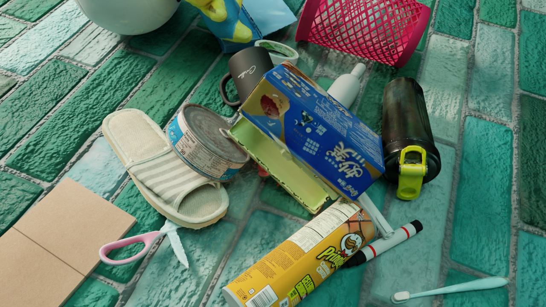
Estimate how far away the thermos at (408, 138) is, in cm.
66.8
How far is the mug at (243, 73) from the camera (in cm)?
71.7
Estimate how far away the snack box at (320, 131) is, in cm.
58.4
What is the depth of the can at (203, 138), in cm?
60.8
